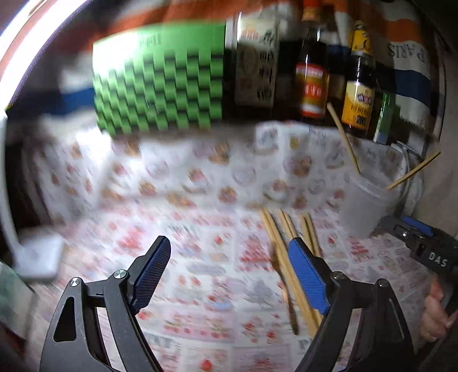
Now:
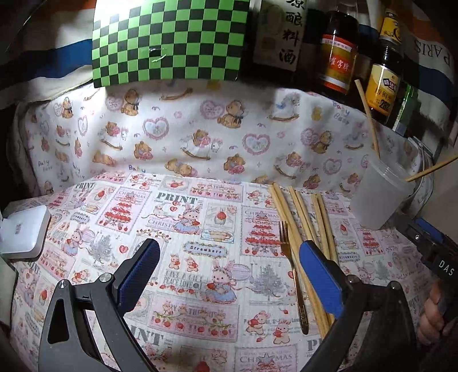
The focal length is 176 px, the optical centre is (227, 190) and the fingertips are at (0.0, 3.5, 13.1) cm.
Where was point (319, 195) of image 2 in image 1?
[306, 214]
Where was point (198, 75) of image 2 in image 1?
[189, 125]
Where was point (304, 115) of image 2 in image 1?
[283, 145]
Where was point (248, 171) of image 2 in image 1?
[240, 201]
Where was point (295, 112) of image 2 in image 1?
[275, 144]
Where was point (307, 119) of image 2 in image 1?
[286, 149]
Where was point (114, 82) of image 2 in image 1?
[119, 131]
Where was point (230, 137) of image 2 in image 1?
[221, 173]
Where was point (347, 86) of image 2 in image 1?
[322, 110]
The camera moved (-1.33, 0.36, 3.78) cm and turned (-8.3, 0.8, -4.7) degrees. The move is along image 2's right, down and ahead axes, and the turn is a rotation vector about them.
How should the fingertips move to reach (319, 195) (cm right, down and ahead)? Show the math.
In image 1: (306, 214)
Lens distortion: too large to triangulate
Depth by eye: about 26.4 cm
Right of the camera: about 15.1 cm
Down from the camera: about 0.7 cm
Offset = (right, down, depth) - fingertips = (15.1, 0.7, 26.4) - (0.0, 3.5, 13.1) = (15.1, -2.8, 13.3) cm
Between the fingers? no
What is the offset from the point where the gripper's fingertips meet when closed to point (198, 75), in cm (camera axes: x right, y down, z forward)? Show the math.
In image 1: (189, 125)
Lens distortion: too large to triangulate
Depth by eye: about 15.0 cm
Right of the camera: about -3.0 cm
Down from the camera: about -11.7 cm
Offset = (right, down, depth) - fingertips = (-3.0, -11.7, 15.0) - (0.0, 3.5, 13.1) = (-3.0, -15.2, 1.9) cm
Between the fingers? no
